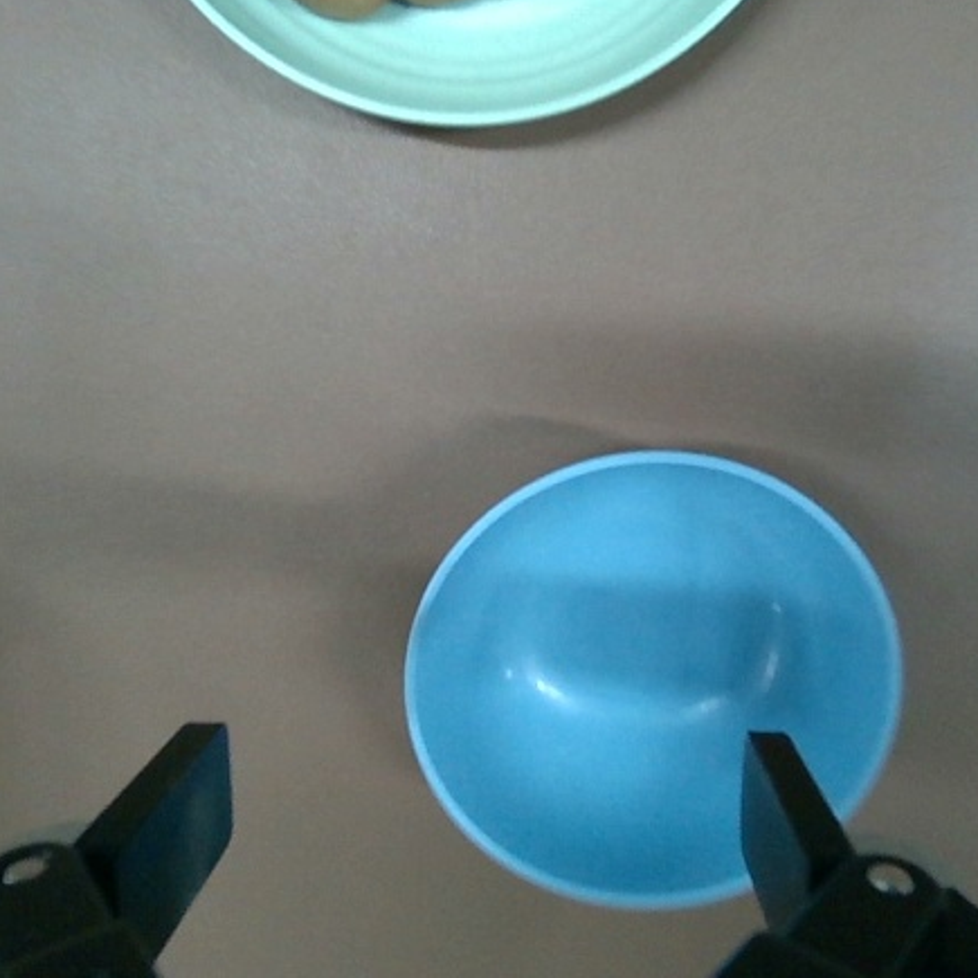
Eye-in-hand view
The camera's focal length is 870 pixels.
Looking down the gripper's axis, the fingertips are behind the blue bowl seen at (648, 608) by 12 centimetres.
Measured against the claw, the blue bowl seen at (648, 608) lies right.
